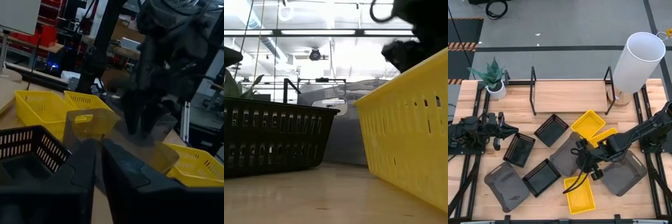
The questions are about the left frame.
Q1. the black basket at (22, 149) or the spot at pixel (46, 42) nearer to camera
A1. the black basket at (22, 149)

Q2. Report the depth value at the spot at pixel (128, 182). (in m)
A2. 0.068 m

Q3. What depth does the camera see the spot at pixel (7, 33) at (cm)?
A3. 53.7 cm

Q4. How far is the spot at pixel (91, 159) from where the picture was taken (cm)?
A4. 7.8 cm

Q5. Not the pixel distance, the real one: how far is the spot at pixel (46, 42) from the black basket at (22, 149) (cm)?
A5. 191.8 cm

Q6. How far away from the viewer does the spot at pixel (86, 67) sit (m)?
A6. 0.699 m

